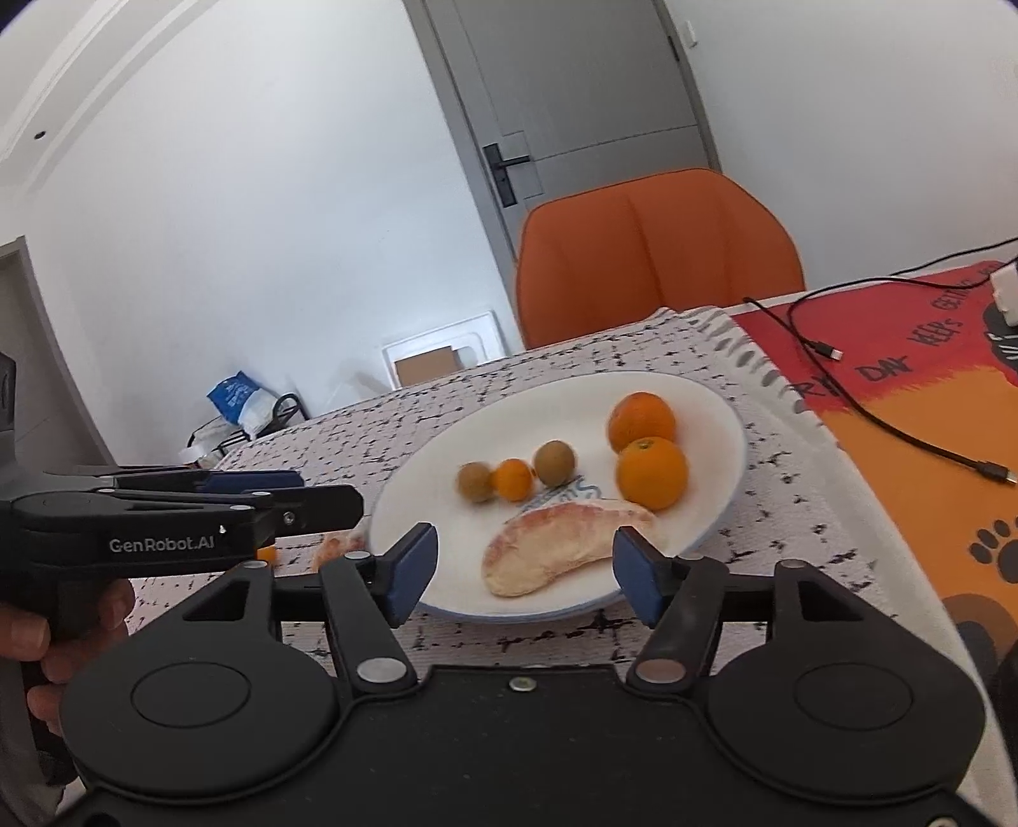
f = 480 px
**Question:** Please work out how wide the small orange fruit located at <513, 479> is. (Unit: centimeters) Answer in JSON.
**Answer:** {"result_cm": 2.4}

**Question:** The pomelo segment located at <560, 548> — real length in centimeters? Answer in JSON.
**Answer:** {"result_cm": 8.0}

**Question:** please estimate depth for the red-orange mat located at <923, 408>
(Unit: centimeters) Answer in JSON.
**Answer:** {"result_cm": 22.8}

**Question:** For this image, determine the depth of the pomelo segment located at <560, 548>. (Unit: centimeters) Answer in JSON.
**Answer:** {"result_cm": 21.3}

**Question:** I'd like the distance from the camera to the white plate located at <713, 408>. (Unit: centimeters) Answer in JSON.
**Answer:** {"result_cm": 24.1}

